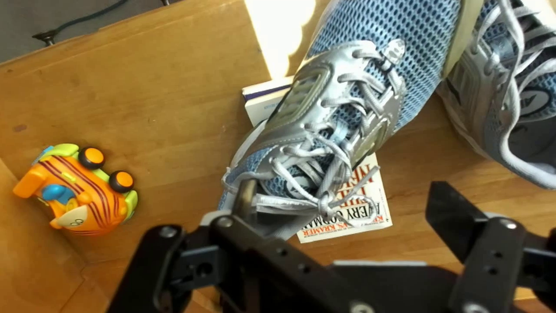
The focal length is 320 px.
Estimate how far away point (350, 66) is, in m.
0.197
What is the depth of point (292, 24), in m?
0.303
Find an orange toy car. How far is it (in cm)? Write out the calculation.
Position in the image: (83, 191)
Opposite edges: (52, 227), (104, 161)
Span in the image = sqrt((104 - 52)**2 + (227 - 161)**2) = 84 px
True span ~ 9.4 cm
Depth = focal length * true span / span in the image = 320 * 9.4 / 84 = 35.8 cm
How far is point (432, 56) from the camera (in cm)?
20.4
